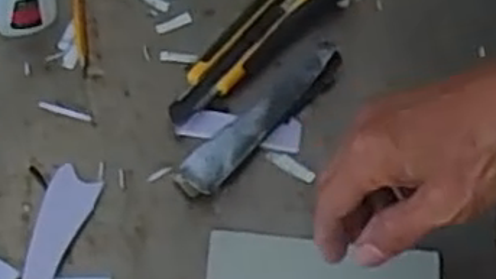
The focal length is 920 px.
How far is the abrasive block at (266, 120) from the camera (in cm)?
58.6
